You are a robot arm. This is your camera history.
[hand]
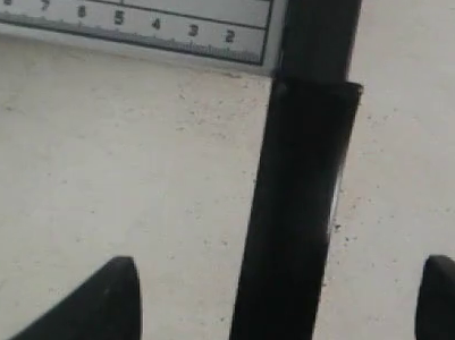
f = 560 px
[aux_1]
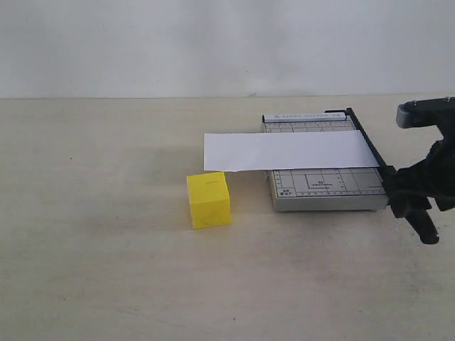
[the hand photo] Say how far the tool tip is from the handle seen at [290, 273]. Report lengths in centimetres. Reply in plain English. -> Estimated at 2.2 cm.
